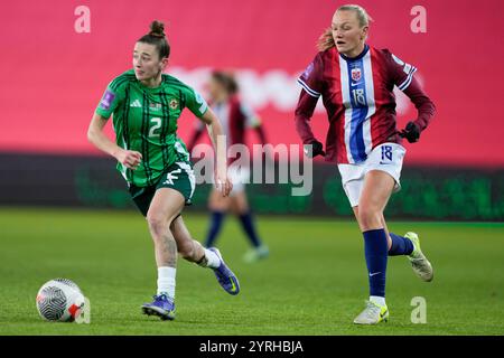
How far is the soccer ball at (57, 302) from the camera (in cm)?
1277.3
